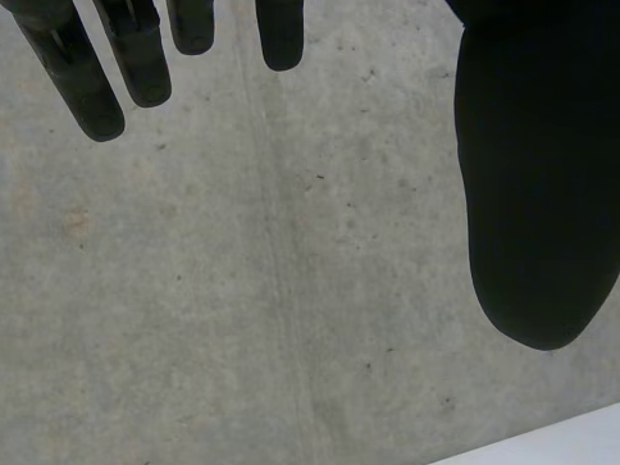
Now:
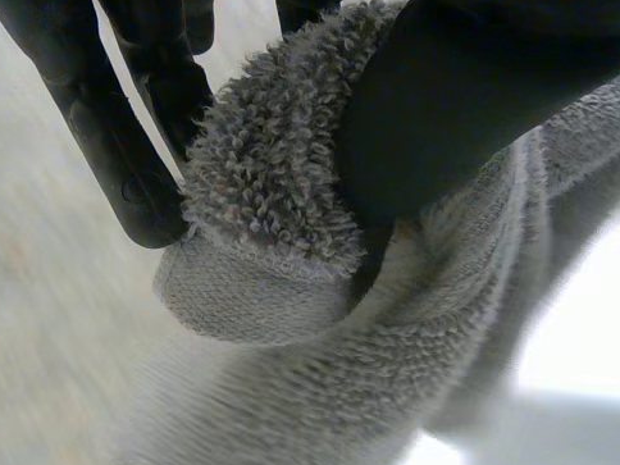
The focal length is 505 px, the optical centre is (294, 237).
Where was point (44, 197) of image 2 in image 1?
[124, 178]
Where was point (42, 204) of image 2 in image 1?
[120, 184]
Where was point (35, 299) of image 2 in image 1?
[79, 269]
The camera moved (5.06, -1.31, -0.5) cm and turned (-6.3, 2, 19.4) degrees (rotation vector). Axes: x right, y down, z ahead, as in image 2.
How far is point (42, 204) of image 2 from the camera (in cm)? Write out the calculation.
Same point in image 1: (120, 184)
Lens distortion: small
Without the rotation = (120, 184) rotated by (6.3, -2, -19.4) degrees = (81, 193)
Parallax in x = 81 − 42 = 39 px
Pixels from centre = 81 − 294 = -213 px
Depth = (focal length × move right − pixels from centre × move ahead) ÷ parallax = (505 × 5.06 − (-213) × (-0.5)) ÷ 39 = (2555.3 − 106.5) ÷ 39 = 2448.8 ÷ 39 = 62.8 cm
